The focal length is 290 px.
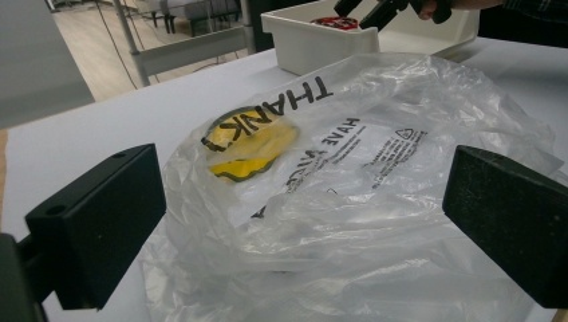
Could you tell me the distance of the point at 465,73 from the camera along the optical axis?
29.6 cm

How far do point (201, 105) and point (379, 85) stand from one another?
0.731ft

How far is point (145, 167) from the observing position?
3.33 inches

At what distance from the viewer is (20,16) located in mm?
1132

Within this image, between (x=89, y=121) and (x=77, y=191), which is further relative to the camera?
(x=89, y=121)

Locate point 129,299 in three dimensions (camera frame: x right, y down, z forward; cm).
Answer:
(-9.5, 8.5, 17.8)

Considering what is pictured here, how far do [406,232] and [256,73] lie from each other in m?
0.381

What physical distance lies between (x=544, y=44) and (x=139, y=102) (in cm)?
68.5

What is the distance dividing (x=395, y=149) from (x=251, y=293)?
182 mm

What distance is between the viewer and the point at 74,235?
0.194 feet

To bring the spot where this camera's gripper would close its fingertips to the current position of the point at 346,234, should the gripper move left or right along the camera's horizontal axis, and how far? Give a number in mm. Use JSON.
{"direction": "right", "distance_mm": 22}

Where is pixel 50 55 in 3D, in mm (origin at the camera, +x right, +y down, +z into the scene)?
(-1009, -455, 1244)

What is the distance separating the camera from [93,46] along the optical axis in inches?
122.10

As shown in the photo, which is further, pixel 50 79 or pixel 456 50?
pixel 50 79

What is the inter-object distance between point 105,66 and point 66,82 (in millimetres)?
1396

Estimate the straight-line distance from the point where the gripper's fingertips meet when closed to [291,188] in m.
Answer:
0.108

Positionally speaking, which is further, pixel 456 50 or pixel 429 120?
pixel 456 50

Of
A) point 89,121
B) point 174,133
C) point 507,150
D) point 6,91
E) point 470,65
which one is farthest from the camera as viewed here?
point 6,91

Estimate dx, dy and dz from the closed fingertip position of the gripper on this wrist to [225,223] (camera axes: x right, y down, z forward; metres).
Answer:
(-0.040, 0.030, 0.038)

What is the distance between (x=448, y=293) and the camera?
0.145 meters

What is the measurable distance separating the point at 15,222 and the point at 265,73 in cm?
35.0

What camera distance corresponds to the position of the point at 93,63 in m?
2.611

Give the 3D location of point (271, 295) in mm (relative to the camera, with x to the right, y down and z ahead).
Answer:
(-7, 69, 149)

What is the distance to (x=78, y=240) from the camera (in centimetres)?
6.0

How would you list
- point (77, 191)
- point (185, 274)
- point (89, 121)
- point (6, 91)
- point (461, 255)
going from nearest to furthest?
point (77, 191) → point (461, 255) → point (185, 274) → point (89, 121) → point (6, 91)

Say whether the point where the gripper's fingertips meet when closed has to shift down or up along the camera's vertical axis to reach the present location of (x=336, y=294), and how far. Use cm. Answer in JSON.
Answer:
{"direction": "down", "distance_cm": 6.0}

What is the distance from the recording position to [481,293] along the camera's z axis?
147 mm
